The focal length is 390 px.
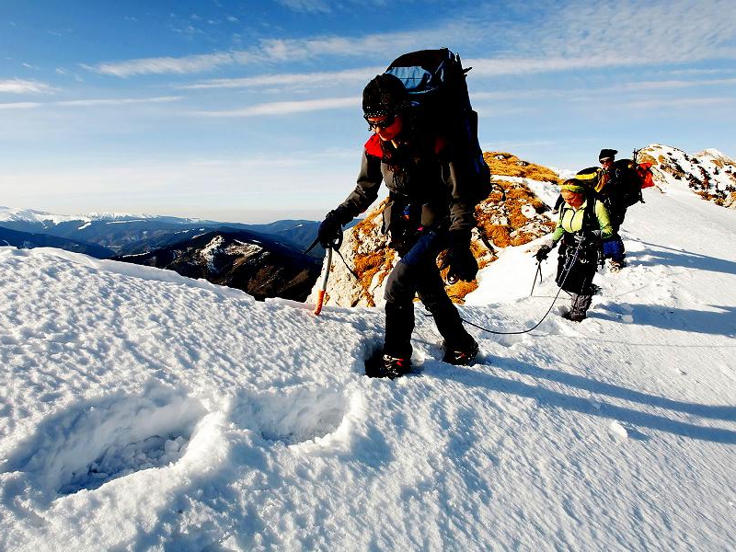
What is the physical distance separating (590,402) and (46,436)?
4.78 metres

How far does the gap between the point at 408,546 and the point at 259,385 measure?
152 cm

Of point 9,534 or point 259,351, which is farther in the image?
point 259,351

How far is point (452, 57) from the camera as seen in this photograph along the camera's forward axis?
4271 mm

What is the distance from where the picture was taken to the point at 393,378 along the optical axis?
149 inches

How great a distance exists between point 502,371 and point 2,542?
4148 millimetres

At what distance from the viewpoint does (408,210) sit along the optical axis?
4302 mm

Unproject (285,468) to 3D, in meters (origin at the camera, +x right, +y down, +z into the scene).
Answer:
(-0.52, 1.21, 2.45)

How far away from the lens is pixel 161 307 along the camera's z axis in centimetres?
354

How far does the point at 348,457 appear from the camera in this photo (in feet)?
8.85

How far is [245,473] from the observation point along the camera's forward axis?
2.32 m

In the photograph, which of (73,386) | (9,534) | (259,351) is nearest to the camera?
(9,534)

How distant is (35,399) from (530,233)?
12.9 meters

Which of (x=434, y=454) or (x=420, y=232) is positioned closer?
(x=434, y=454)

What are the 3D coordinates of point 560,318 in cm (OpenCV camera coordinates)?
(327, 72, 661)

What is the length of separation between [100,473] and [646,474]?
4225 mm

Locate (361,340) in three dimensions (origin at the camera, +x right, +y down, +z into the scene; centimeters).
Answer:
(-8, 72, 436)

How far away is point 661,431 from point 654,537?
170 cm

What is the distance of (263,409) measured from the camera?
2915 millimetres

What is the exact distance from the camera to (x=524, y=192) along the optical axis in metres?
15.1

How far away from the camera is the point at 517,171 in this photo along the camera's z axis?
18608 mm

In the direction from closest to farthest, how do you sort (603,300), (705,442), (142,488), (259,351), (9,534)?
(9,534)
(142,488)
(259,351)
(705,442)
(603,300)

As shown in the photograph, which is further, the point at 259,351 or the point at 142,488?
the point at 259,351
